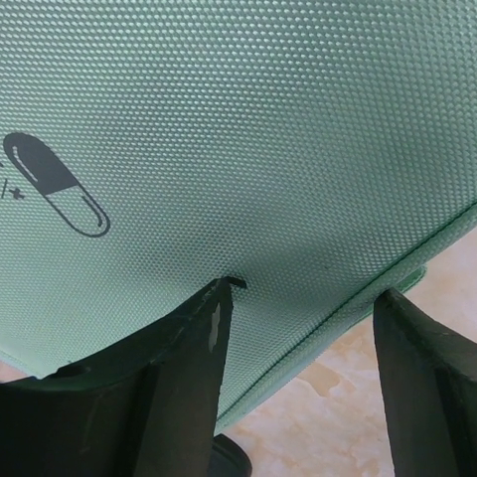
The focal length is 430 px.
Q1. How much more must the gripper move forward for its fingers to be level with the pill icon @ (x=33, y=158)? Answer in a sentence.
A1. The gripper's remaining advance to be level with the pill icon @ (x=33, y=158) is 2.4 centimetres.

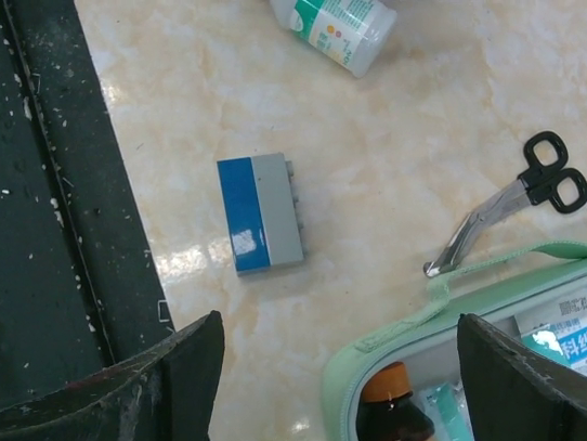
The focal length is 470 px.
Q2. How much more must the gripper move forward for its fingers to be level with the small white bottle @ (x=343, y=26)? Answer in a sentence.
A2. The gripper's remaining advance to be level with the small white bottle @ (x=343, y=26) is 20.7 centimetres.

